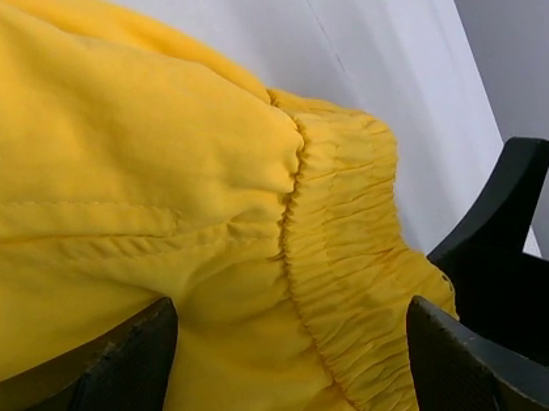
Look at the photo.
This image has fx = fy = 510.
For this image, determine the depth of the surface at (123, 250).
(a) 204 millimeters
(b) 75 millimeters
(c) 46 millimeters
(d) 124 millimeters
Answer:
d
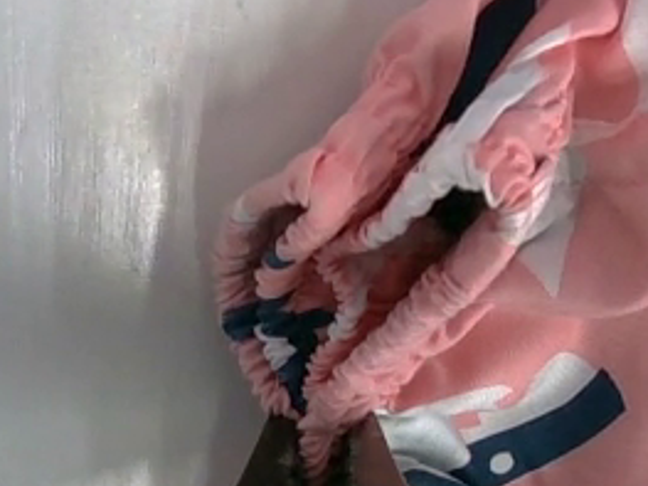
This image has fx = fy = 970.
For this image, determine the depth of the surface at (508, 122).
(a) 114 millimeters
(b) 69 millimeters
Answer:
a
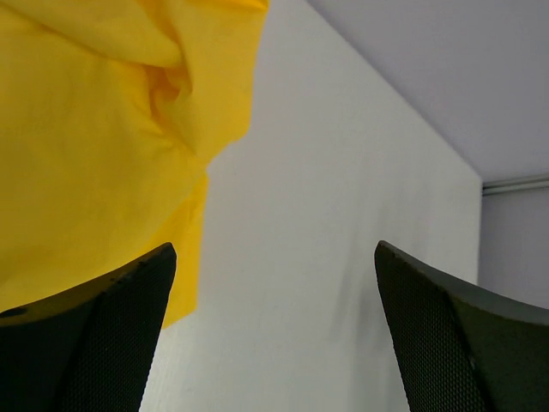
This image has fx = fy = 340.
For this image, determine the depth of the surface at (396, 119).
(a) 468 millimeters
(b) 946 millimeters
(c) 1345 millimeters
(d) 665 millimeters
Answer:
d
